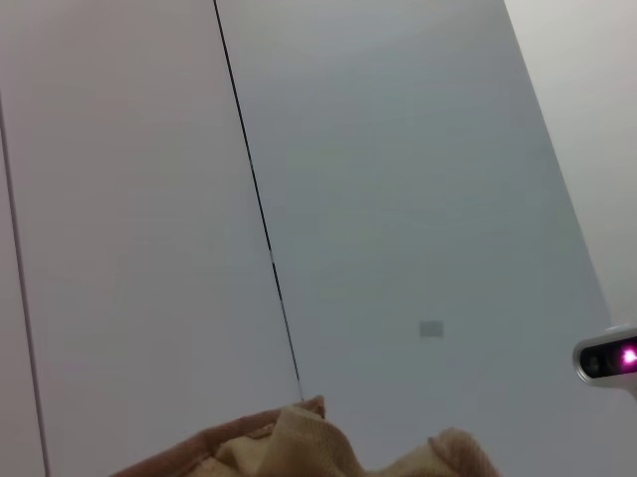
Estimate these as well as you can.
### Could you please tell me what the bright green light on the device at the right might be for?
The light on that device is actually pink or magenta rather than green, and its purpose isn't clear from the photo.

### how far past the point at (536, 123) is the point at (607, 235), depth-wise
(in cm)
74.1

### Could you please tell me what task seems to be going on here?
The task isn't clear, but some tan, cloth-like material is in view and may be being handled.

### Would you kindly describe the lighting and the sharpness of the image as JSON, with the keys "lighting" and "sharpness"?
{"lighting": "soft and fairly dim", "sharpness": "somewhat soft"}

